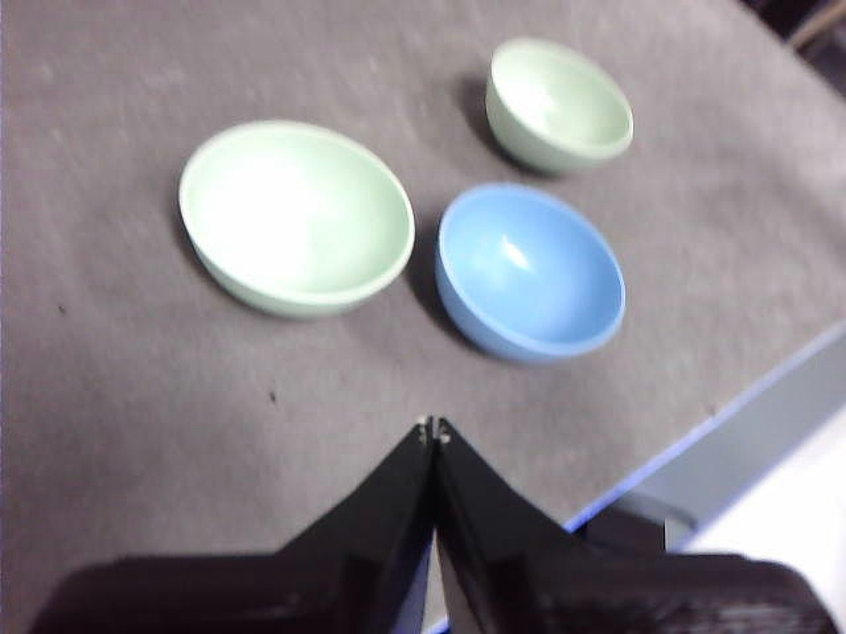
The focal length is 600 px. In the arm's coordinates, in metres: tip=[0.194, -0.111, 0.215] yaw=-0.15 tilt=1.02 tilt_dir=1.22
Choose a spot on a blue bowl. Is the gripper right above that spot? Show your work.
Blue bowl: at (530, 271)
Spot straight below the gripper: (301, 619)
Offset right in the picture: about 0.143 m
Offset up in the picture: about 0.247 m
Picture right, in the arm's axes = (cos(yaw), sin(yaw)) = (cos(-0.15), sin(-0.15)) = (0.989, -0.149)
Picture up, in the arm's axes = (-sin(yaw), cos(yaw)) = (0.149, 0.989)
Move = offset right * picture right + offset up * picture up = 0.143 * (0.989, -0.149) + 0.247 * (0.149, 0.989) = (0.178, 0.223) m
Goal = tip + move = (0.194, -0.111) + (0.178, 0.223) = (0.372, 0.112) m
Length of the move = sqrt(0.178^2 + 0.223^2) = 0.285 m
Lined up (within 0.02 m)? 0.285 >= 0.02, so no
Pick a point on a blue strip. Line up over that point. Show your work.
Blue strip: at (688, 443)
Spot straight below the gripper: (301, 619)
Offset right in the picture: about 0.275 m
Offset up in the picture: about 0.137 m
Picture right, in the arm's axes = (cos(yaw), sin(yaw)) = (cos(-0.15), sin(-0.15)) = (0.989, -0.149)
Picture up, in the arm's axes = (-sin(yaw), cos(yaw)) = (0.149, 0.989)
Move = offset right * picture right + offset up * picture up = 0.275 * (0.989, -0.149) + 0.137 * (0.149, 0.989) = (0.292, 0.095) m
Goal = tip + move = (0.194, -0.111) + (0.292, 0.095) = (0.486, -0.016) m
Length of the move = sqrt(0.292^2 + 0.095^2) = 0.307 m
Lined up before moving (within 0.02 m)? 0.307 >= 0.02, so no
